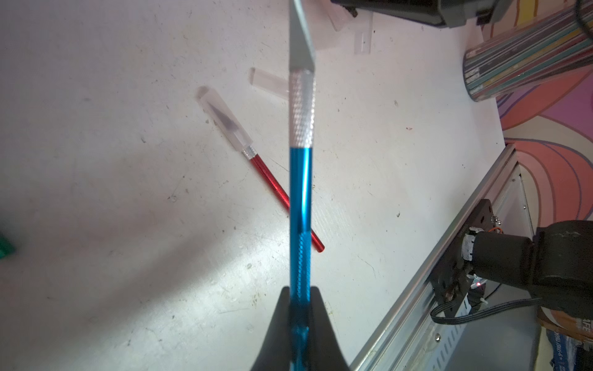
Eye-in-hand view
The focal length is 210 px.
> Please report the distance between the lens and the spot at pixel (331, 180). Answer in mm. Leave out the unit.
189
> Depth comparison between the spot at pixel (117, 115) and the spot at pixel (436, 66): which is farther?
spot at pixel (436, 66)
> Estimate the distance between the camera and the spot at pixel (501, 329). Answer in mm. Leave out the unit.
366
